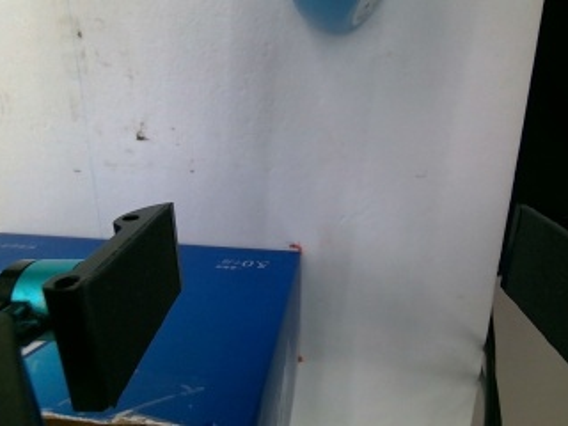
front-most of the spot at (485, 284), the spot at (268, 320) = the spot at (268, 320)
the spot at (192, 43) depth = 0.25 m
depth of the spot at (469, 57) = 0.23 m
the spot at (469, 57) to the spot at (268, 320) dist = 0.20 m
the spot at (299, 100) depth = 0.25 m
